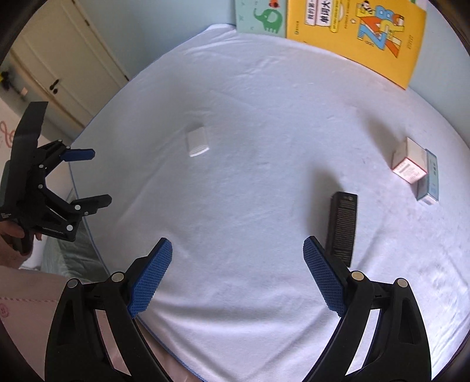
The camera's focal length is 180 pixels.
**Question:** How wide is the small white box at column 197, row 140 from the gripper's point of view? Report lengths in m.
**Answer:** 0.030 metres

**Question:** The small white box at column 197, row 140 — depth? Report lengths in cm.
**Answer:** 25.1 centimetres

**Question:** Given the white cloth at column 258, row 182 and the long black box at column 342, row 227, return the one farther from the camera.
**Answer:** The white cloth

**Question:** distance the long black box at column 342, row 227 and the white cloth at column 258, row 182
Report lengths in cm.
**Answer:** 10.9 centimetres

